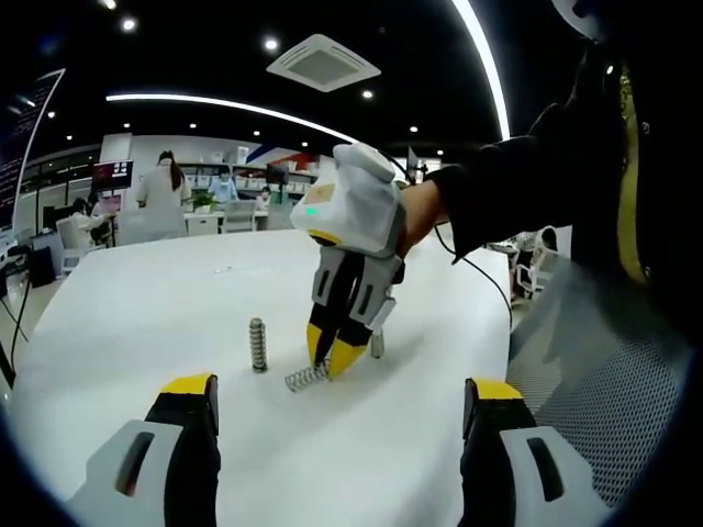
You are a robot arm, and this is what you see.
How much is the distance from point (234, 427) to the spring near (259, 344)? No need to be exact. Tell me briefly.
I'd say 0.08 m.
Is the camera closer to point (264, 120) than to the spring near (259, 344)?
Nope
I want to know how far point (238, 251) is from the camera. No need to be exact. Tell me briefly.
I'd say 0.71 m.
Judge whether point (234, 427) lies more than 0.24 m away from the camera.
Nope
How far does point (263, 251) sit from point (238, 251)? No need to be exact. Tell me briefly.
Somewhere around 0.08 m.
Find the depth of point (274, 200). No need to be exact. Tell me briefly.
4.20 m or so.
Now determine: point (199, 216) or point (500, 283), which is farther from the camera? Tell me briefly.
point (199, 216)
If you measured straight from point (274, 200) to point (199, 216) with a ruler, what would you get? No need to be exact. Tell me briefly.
Best guess: 1.92 m.
